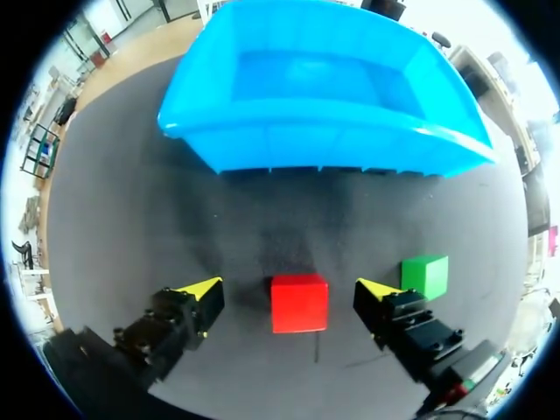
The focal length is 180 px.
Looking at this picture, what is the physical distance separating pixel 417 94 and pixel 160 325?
11.44 inches

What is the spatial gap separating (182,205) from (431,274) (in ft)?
0.608

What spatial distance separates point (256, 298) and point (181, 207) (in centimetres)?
8.5

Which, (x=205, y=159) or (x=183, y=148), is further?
(x=183, y=148)

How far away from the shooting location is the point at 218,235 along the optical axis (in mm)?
119

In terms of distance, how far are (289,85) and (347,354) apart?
0.757 feet

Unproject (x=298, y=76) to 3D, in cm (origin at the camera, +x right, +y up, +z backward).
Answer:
(1.0, 12.6, -13.5)

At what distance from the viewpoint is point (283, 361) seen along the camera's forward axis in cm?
10.7

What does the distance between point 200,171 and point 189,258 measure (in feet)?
0.212

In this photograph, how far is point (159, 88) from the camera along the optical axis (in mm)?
136

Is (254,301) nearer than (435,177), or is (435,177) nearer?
(254,301)

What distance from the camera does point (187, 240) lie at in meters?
0.117

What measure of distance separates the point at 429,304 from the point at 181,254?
215mm

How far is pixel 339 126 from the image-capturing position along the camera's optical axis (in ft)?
0.210

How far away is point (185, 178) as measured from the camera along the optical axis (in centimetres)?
12.3

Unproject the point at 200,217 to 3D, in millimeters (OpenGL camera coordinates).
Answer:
(-62, -2, -120)

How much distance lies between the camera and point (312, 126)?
0.070m

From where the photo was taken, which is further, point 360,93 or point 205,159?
point 360,93

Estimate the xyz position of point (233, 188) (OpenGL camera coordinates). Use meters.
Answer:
(-0.038, 0.018, -0.123)

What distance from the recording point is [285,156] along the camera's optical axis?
103 mm

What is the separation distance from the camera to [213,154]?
93mm
